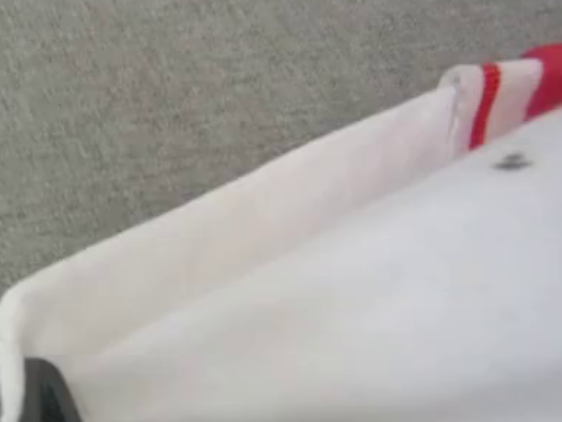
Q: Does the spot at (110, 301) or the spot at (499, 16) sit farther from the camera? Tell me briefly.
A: The spot at (499, 16) is the farther one.
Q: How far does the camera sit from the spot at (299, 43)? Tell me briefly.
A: That's 0.185 m.
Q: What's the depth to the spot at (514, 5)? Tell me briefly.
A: 0.221 m, roughly.
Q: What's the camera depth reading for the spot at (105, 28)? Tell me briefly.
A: Approximately 0.169 m.
